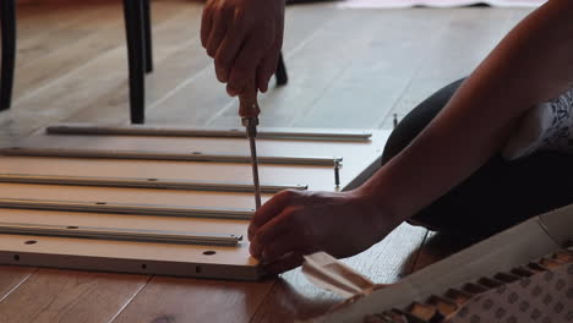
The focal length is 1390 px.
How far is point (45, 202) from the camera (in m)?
2.10
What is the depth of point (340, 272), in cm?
168.6
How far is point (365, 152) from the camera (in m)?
2.23
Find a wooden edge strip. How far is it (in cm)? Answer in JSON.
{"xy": [202, 131], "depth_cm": 237.2}
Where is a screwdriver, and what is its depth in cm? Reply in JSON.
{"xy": [251, 133], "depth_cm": 185.2}
